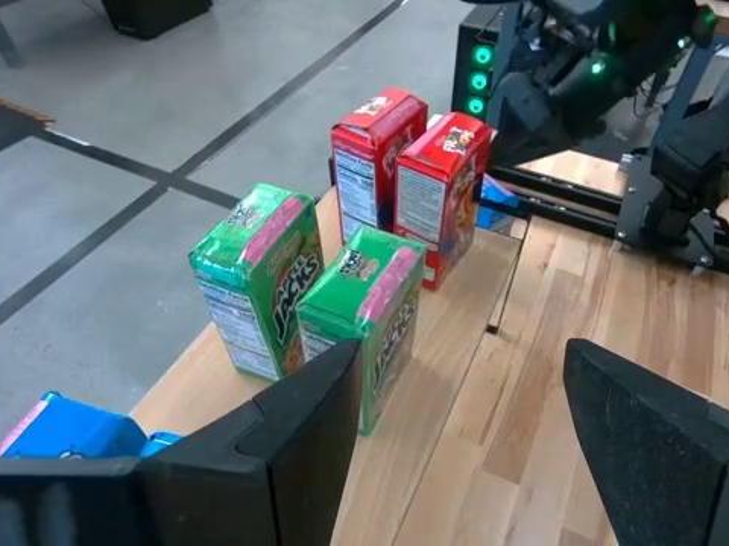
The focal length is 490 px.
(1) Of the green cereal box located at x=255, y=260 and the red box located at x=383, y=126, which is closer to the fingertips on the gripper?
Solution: the green cereal box
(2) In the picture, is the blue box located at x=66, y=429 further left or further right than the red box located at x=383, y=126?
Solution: left
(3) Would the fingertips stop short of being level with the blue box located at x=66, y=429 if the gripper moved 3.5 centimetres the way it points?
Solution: yes
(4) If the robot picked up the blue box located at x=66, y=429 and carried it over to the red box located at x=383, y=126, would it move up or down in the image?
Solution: up
